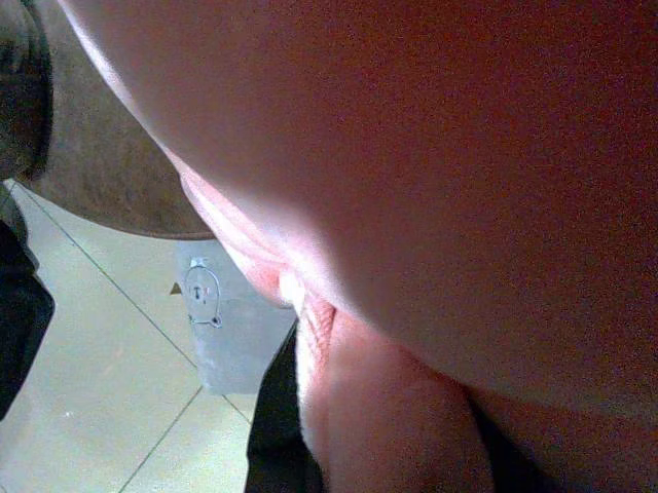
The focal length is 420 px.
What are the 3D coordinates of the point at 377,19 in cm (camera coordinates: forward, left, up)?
(4.4, -0.5, 2.4)

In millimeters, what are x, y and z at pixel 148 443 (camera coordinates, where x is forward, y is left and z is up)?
(769, 337, -363)

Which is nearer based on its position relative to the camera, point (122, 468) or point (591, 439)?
point (591, 439)

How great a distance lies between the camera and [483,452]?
6.0cm

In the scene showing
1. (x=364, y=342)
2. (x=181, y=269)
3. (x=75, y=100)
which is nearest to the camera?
(x=364, y=342)

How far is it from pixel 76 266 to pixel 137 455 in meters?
0.376

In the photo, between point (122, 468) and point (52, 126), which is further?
point (122, 468)

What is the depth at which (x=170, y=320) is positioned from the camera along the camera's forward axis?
73.5cm

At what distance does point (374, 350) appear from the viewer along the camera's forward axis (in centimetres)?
6.2

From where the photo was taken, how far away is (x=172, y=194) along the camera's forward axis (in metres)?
0.306

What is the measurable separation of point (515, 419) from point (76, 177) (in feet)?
1.156

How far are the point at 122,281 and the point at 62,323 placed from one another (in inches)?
7.41

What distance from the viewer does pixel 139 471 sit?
0.777 m

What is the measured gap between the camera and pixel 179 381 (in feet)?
2.429

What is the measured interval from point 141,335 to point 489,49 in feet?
2.706

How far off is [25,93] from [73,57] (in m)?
0.043

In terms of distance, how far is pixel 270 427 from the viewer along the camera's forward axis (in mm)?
63

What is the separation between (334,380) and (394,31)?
46 mm

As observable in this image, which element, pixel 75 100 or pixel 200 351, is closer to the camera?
pixel 75 100

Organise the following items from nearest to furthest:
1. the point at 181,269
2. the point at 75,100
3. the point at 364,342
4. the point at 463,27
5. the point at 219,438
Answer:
the point at 463,27 < the point at 364,342 < the point at 75,100 < the point at 181,269 < the point at 219,438

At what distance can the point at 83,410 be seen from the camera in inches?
32.29

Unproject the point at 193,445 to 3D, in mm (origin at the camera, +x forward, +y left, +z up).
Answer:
(740, 244, -353)

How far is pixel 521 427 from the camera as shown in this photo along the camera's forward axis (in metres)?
0.061
